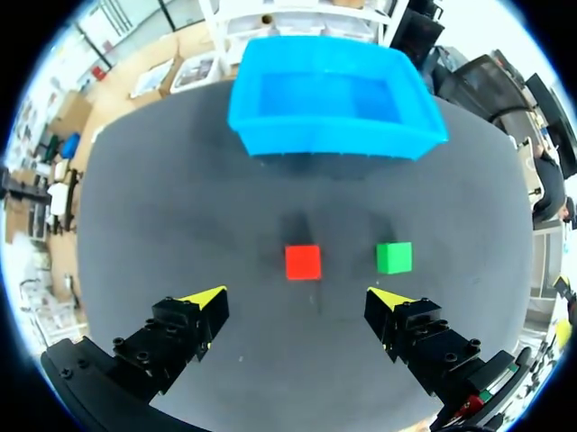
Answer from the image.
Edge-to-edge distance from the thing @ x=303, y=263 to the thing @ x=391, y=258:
68 mm
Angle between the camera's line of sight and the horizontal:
81°
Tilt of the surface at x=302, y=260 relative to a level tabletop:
1°
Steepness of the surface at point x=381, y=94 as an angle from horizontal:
3°
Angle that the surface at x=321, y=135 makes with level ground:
87°
